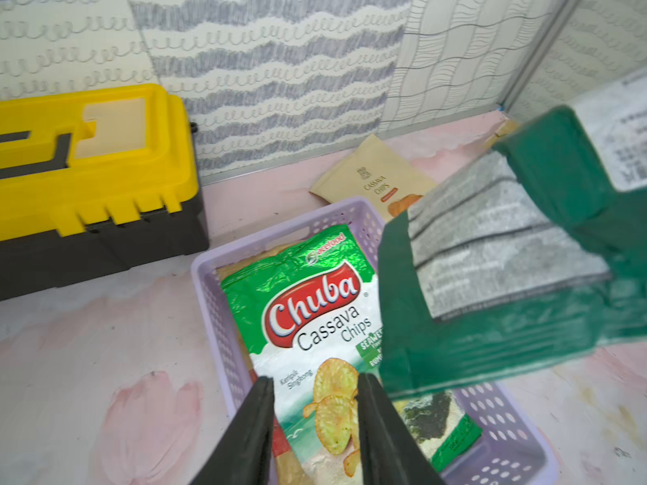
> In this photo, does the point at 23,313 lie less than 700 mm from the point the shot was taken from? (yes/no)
yes
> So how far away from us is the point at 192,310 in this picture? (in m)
Maybe 0.383 m.
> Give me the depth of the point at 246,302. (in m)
The point at 246,302 sits about 0.317 m away.
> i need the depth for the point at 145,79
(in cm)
Close to 37.2 cm.
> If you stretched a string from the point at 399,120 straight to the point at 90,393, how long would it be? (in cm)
I get 71.4 cm.
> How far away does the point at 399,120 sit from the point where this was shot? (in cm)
Around 64.5 cm.
